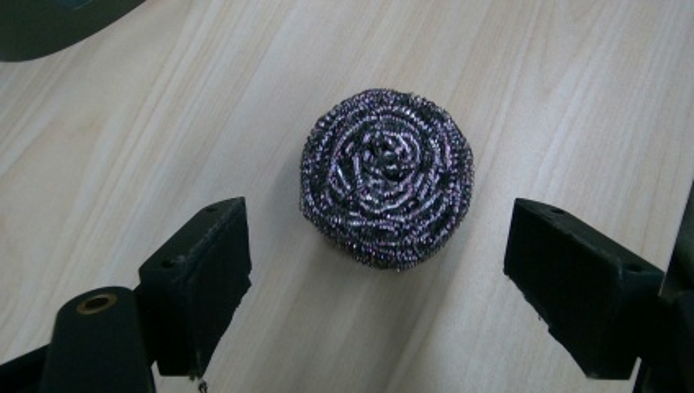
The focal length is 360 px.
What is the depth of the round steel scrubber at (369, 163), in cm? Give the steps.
Physical size ≈ 5.4 cm
Opposite edges: (316, 126), (457, 224)
Apparent size = √((457 − 316)² + (224 − 126)²) = 172 px
Depth = focal length × physical size / apparent size = 360 × 5.4 / 172 = 11.3 cm
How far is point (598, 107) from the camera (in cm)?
15.4
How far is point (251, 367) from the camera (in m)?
0.14
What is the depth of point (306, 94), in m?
0.15
